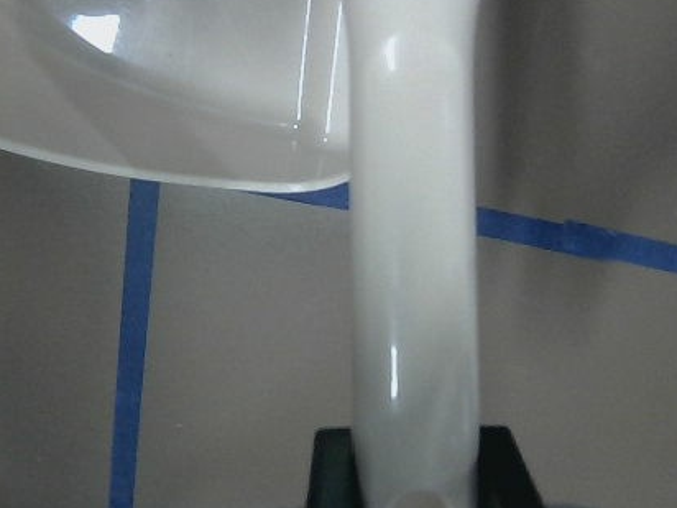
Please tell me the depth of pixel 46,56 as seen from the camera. Somewhere near 0.220 meters.
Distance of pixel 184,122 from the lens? 0.225 meters from the camera.
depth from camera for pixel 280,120 0.228 meters from the camera.
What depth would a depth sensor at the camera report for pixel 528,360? Looks like 0.263 meters.
